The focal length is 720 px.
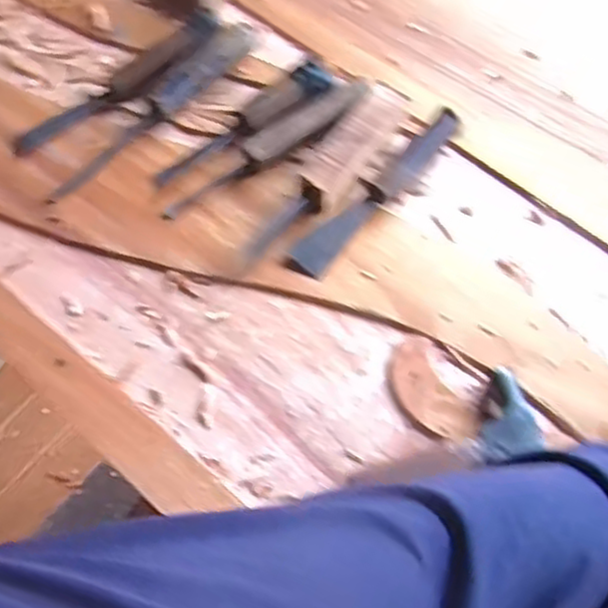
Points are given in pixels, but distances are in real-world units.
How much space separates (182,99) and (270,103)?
0.260ft

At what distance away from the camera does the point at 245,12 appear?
712 mm

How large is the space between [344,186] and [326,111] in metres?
0.072

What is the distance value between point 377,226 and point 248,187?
0.118 meters

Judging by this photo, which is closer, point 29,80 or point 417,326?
point 417,326

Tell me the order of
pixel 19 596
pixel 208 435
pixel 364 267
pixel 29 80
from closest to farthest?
pixel 19 596, pixel 208 435, pixel 364 267, pixel 29 80

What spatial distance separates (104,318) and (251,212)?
0.496ft

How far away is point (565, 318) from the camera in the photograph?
59.4 centimetres

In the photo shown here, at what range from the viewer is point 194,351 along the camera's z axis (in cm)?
57.1

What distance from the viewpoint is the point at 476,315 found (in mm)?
587

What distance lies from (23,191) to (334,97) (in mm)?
286

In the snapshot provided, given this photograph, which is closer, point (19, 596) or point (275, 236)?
point (19, 596)

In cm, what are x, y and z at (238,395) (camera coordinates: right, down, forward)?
(-5.1, 7.1, 55.8)

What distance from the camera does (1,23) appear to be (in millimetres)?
709

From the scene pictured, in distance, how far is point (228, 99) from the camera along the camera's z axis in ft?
2.192

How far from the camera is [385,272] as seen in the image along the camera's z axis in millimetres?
597

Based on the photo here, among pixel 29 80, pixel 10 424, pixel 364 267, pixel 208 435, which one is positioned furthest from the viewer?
pixel 10 424

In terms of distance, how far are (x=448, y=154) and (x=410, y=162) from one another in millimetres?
41

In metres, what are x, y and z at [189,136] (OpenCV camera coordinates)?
(-0.105, -0.153, 0.649)

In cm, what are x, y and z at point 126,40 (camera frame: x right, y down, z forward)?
(-17.5, -25.9, 69.6)

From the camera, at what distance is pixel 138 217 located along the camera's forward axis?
61.9cm

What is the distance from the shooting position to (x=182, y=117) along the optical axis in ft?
2.147

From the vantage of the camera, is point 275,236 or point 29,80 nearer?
point 275,236
